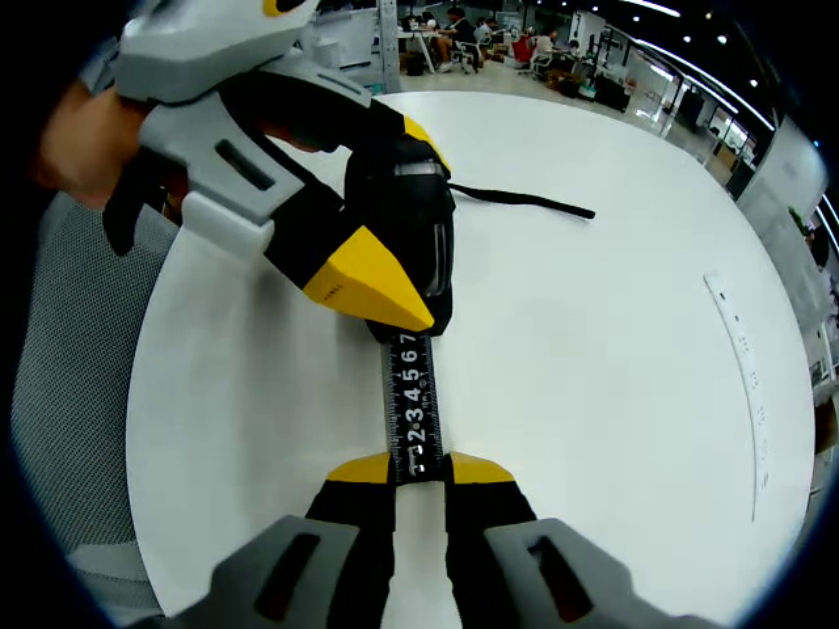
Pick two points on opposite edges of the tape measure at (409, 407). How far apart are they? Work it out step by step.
Actual size ≈ 2.4 cm
Edges: (385, 410), (437, 404)
Apparent size = √((437 − 385)² + (410 − 404)²) = 52 px
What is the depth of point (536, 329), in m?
0.154
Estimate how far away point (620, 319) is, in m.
0.156
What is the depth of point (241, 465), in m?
0.116
